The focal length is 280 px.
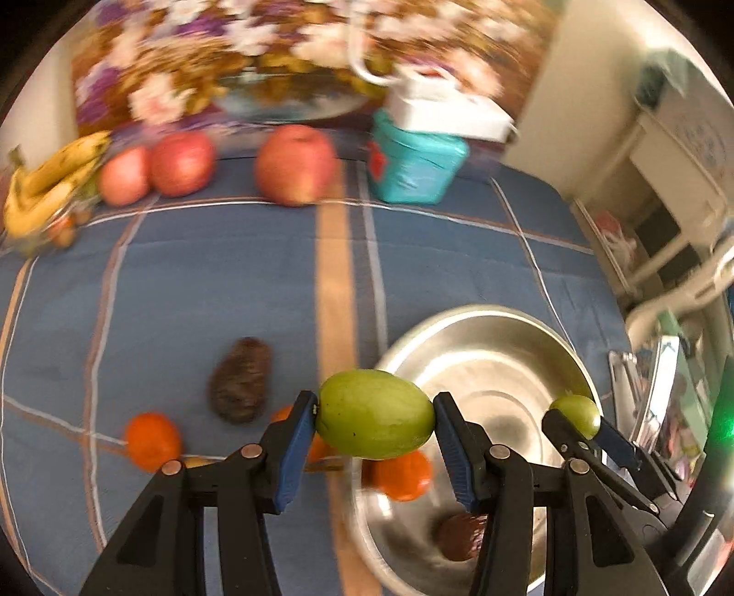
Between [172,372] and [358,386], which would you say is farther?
[172,372]

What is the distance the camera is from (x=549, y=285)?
0.898 ft

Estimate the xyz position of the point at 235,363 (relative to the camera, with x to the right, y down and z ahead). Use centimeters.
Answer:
(-8.1, 2.5, 15.4)

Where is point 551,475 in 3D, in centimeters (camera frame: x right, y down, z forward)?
(5.5, 4.7, 6.3)

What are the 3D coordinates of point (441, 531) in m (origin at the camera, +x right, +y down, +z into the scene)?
(0.046, 0.137, 0.144)

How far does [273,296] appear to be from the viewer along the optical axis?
195 millimetres

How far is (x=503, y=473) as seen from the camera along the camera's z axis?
0.063m

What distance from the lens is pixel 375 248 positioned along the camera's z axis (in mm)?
232

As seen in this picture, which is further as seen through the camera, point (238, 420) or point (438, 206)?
point (438, 206)

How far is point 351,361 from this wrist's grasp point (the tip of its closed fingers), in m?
0.060

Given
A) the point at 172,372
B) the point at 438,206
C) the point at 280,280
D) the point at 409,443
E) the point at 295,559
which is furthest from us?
the point at 438,206

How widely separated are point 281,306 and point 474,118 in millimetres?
232

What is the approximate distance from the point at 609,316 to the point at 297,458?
416 millimetres

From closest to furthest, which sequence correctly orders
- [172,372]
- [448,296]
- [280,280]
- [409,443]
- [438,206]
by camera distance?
[409,443] → [172,372] → [280,280] → [448,296] → [438,206]

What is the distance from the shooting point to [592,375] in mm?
236

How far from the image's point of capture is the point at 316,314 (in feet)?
0.641

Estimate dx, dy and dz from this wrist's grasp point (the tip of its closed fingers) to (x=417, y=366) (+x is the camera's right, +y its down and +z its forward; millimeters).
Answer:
(32, -5, 56)

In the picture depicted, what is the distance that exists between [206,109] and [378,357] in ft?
1.039

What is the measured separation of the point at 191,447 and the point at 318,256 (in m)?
0.170

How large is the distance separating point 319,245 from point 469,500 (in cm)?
20.7

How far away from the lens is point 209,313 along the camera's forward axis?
18.0 centimetres

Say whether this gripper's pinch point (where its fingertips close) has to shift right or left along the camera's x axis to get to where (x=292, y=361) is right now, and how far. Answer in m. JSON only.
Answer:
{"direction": "left", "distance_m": 0.052}

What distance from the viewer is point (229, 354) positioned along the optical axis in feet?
0.519

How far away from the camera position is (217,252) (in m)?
0.201

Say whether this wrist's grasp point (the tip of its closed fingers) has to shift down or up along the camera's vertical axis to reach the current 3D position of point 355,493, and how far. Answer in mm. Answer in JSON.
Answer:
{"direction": "down", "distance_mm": 56}

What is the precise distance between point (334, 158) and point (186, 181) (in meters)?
0.148

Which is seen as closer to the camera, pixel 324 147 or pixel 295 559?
pixel 295 559
